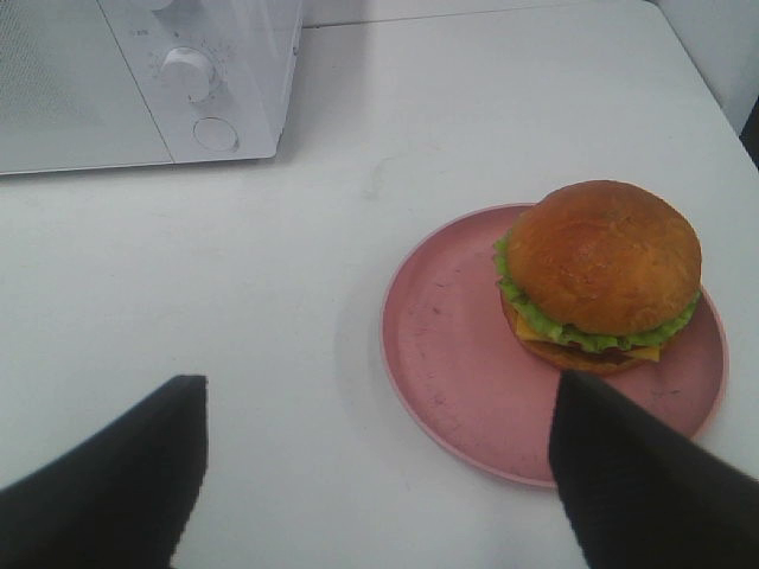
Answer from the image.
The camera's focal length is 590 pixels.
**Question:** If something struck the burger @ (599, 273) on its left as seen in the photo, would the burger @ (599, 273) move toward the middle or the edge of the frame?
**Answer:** the edge

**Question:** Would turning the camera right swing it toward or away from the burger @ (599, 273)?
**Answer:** toward

